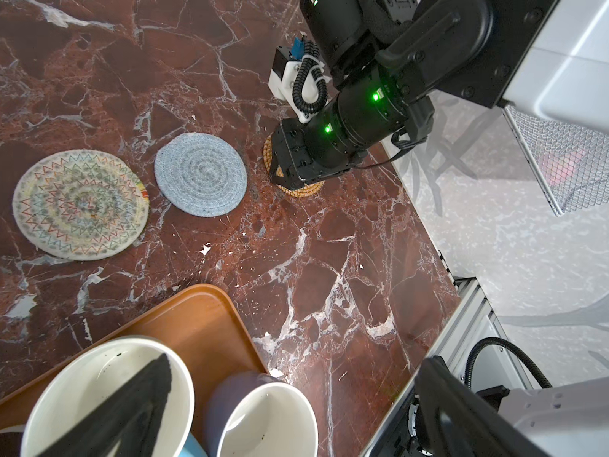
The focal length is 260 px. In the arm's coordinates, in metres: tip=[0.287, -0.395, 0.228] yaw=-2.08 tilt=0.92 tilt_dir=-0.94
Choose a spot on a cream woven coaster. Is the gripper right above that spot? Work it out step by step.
Cream woven coaster: pixel (81, 204)
Where the gripper would land: (191, 344)
Error right in the image ≈ -0.118 m
Error up in the image ≈ 0.123 m
Image right, in the arm's axes = (cos(yaw), sin(yaw)) = (cos(-2.08), sin(-2.08)) = (-0.487, -0.873)
Image up, in the arm's axes = (-sin(yaw), cos(yaw)) = (0.873, -0.487)
Move = error right × image right + error up × image up = -0.118 × (-0.487, -0.873) + 0.123 × (0.873, -0.487) = (0.165, 0.043) m
Target = tip + move = (0.287, -0.395) + (0.165, 0.043) = (0.452, -0.352) m
Distance to move = √(0.165² + 0.043²) = 0.171 m
Lined up (within 0.02 m)? 0.171 ≥ 0.02, so no
